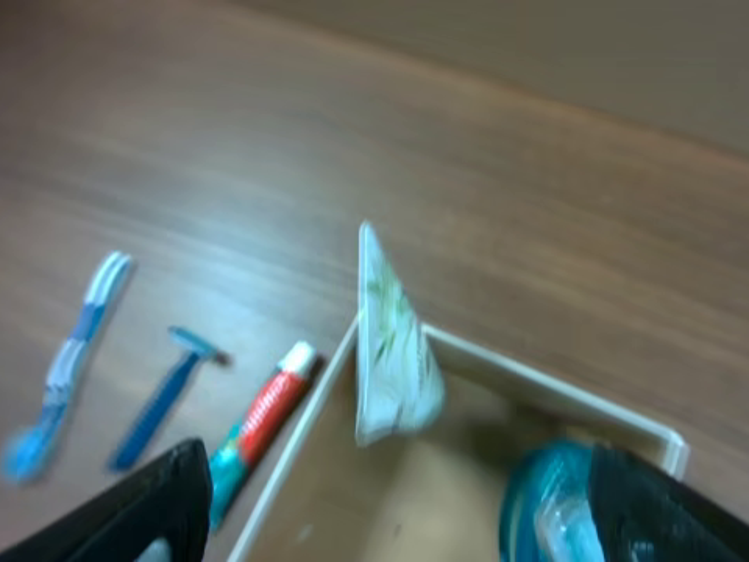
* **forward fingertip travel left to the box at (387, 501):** 18.5 centimetres
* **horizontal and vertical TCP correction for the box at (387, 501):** Left 1.8 centimetres and down 21.7 centimetres
